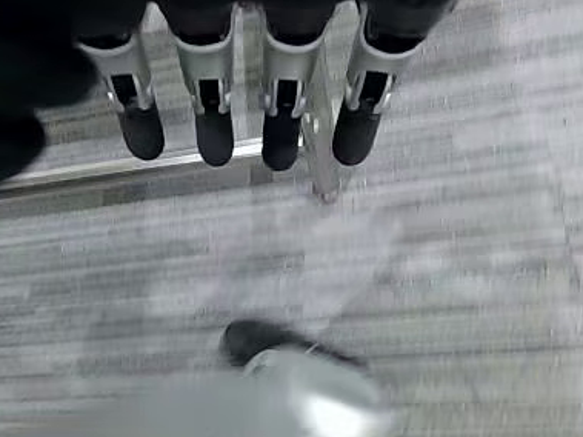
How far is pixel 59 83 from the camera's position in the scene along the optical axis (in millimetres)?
62

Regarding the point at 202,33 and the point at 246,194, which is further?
the point at 246,194

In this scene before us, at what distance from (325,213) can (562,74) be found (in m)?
0.325

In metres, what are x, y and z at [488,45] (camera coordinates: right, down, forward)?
(0.243, -0.214, 0.655)

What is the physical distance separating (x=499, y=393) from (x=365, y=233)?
0.232 meters

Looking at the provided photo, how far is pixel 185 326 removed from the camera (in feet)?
1.975

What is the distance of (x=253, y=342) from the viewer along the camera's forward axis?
580mm

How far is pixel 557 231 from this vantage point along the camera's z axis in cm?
59.1

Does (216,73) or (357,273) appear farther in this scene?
(357,273)

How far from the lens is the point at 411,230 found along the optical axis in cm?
60.6

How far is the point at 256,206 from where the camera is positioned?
0.629 metres

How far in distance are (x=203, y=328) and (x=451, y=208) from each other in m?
0.337

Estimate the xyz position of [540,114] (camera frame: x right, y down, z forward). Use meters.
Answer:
(0.295, -0.122, 0.625)

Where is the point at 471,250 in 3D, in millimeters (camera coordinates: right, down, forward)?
(210, 38, 594)

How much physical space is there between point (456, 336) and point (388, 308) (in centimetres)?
8.0

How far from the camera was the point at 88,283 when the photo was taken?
631 mm

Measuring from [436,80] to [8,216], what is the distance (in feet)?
2.016

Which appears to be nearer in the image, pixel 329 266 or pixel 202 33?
pixel 202 33

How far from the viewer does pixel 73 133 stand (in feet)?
2.234

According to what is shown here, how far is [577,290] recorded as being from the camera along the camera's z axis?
0.574 meters

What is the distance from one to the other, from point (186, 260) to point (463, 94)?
40.6 cm
